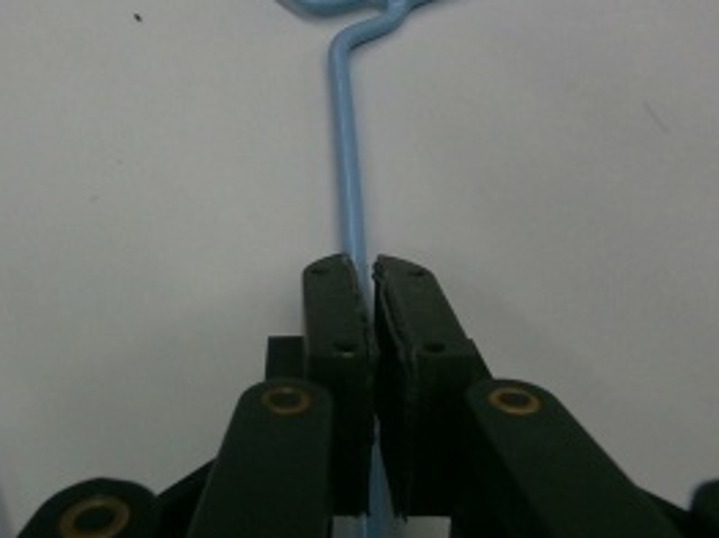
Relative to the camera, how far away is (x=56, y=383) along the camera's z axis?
4.09 inches

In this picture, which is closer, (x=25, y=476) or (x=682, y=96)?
(x=25, y=476)

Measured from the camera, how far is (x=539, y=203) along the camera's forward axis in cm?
12.3

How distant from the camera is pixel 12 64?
12.6cm

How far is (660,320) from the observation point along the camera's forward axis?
0.382ft

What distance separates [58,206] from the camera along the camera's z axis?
11.5 cm

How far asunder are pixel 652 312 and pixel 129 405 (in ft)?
0.323

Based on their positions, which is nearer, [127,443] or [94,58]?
[127,443]

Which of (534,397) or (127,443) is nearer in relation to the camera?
(534,397)

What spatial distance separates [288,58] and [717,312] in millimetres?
101

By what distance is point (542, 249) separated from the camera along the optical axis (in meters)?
0.120

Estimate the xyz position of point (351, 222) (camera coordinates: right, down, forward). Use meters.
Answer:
(-0.002, -0.009, 0.118)

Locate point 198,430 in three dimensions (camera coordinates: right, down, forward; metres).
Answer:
(-0.029, 0.029, 0.103)

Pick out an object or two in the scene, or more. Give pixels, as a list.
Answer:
- thin blue wire [345, 148]

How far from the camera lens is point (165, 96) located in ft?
0.411

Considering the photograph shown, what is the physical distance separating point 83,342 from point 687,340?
113 millimetres

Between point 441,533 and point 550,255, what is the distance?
5.6cm

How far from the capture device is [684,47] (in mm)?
138
